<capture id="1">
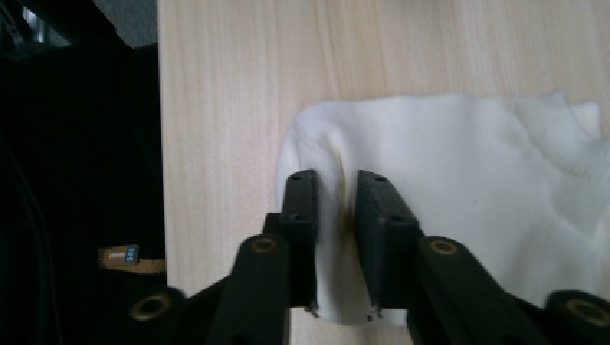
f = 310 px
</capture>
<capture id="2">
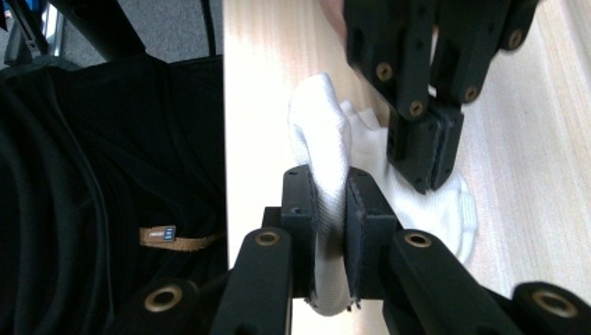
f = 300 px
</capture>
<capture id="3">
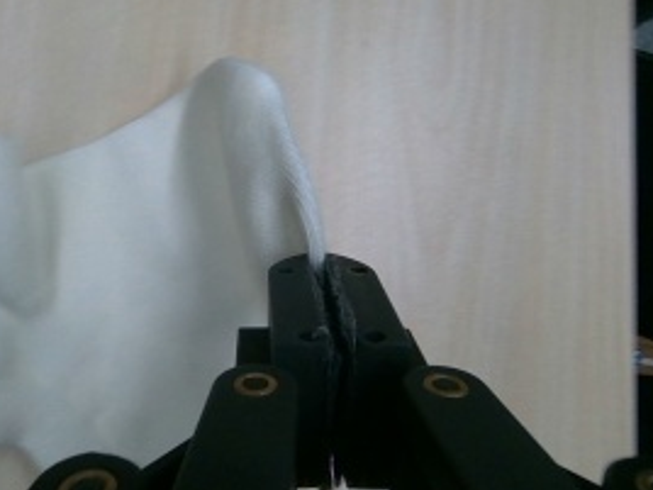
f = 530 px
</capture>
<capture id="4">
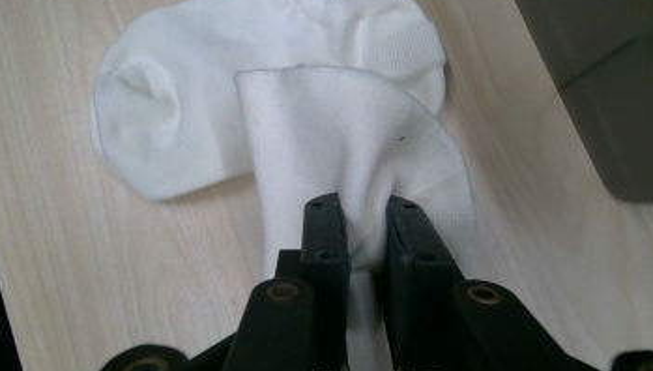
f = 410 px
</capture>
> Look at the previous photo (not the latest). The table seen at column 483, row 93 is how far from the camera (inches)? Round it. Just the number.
7
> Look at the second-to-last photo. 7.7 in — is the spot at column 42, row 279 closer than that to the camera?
Yes
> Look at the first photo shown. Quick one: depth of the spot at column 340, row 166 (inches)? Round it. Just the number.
4
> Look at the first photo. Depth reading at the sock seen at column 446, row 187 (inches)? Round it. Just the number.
4
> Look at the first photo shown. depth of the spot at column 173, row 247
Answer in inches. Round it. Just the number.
5
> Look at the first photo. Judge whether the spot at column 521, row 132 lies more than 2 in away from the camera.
Yes
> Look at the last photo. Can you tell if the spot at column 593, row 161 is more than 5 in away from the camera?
Yes
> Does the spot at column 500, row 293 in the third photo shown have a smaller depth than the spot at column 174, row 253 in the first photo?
No
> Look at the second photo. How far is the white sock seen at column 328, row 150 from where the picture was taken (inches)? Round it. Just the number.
4
